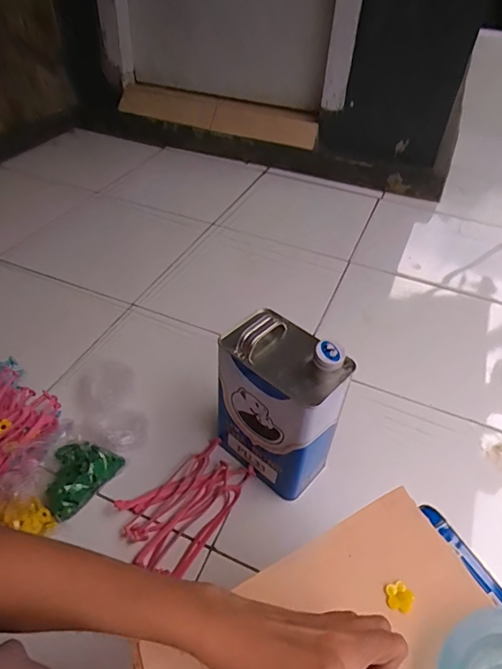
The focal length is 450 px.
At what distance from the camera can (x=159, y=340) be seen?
0.90 m

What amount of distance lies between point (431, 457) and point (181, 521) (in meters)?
0.47

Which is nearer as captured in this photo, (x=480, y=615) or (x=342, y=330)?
(x=480, y=615)

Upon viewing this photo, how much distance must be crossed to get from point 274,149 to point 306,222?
0.29m

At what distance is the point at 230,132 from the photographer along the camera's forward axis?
4.771ft

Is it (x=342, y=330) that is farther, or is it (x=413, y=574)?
(x=342, y=330)

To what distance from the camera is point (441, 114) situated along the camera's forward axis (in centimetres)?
125.6

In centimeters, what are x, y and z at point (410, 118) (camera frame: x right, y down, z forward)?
(47.1, -63.6, 132.7)

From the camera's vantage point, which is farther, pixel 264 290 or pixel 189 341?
pixel 264 290

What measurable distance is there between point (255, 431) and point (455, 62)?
3.907 feet

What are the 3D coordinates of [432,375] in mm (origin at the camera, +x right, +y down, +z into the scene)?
(466, 107, 1158)

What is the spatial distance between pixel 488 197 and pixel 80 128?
4.404 feet

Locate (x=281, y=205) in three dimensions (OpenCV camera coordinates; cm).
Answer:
(9.1, -38.5, 134.3)

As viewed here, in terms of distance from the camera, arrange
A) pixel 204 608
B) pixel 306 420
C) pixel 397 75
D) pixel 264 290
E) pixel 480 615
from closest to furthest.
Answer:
pixel 204 608
pixel 480 615
pixel 306 420
pixel 264 290
pixel 397 75

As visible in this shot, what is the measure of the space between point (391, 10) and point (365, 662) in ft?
4.54

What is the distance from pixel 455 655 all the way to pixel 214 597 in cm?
20.1

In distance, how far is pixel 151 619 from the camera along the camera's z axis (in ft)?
0.93

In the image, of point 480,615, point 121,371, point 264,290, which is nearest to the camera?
point 480,615

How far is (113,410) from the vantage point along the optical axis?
765mm

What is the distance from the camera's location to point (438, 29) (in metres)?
1.19

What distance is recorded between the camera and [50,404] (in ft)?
2.44

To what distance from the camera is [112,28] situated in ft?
3.84

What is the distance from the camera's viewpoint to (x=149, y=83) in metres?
1.50
